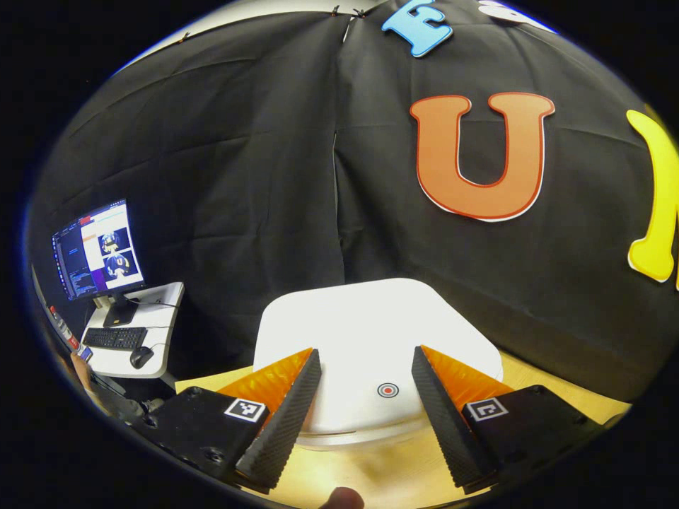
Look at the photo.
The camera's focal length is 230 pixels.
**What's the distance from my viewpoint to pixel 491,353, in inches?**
Roughly 5.5 inches from the viewpoint.

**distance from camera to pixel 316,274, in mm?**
Somewhere near 818 millimetres.

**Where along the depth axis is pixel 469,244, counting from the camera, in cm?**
Roughly 39.4 centimetres from the viewpoint.

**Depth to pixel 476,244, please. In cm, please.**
Somewhere near 37.9 centimetres.

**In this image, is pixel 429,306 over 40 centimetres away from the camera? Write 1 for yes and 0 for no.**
0

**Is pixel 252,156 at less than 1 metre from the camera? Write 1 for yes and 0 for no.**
1

